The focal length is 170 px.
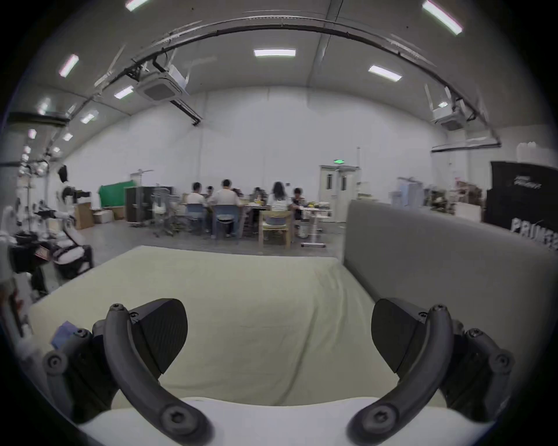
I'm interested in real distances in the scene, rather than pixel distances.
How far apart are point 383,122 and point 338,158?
3021mm

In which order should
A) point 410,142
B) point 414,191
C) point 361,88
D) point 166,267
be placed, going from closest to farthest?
point 166,267 → point 361,88 → point 410,142 → point 414,191

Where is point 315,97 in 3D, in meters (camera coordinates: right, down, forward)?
(1.441, -4.992, 5.259)

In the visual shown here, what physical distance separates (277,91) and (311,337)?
7.361 m

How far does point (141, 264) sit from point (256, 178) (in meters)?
5.255

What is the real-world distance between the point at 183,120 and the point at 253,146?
135.65 inches

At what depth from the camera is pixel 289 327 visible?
0.597 m

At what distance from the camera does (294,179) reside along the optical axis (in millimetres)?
5883

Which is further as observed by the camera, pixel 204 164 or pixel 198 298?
pixel 204 164

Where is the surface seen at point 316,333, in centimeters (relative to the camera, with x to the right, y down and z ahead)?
(14.9, 44.1, 56.1)

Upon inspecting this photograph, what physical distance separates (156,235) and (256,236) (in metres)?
2.566

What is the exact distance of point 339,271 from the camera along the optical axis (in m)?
1.114

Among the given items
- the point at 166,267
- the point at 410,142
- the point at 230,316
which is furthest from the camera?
the point at 410,142

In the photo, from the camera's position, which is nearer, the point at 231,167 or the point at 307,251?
the point at 307,251

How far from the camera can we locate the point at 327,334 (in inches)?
21.50

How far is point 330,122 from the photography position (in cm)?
547.0

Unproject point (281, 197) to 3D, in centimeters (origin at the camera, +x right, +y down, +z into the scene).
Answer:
(5.2, -47.1, 298.6)

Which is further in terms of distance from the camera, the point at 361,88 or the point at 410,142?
the point at 410,142

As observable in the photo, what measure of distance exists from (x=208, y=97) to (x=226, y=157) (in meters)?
2.949

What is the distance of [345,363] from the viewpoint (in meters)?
0.401

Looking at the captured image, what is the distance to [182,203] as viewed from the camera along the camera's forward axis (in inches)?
157.07

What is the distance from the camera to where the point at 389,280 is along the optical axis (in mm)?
642

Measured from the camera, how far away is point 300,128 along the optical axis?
5.521 meters
